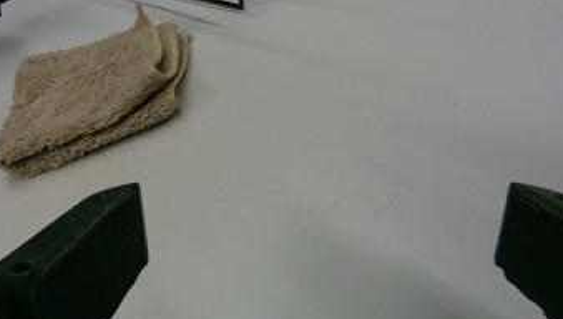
So which is further, the towel located at (92, 95) or the surface at (422, 213)? Use a full sentence. Answer: Ranking the towel located at (92, 95) and the surface at (422, 213) by depth, the farther comes out as the towel located at (92, 95).
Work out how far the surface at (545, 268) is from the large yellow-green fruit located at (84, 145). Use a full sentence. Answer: The camera can't see the large yellow-green fruit from here.
